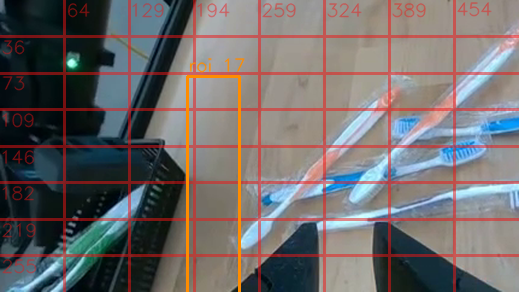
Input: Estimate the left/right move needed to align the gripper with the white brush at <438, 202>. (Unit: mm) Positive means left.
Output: -84
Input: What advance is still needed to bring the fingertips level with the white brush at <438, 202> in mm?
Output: 157
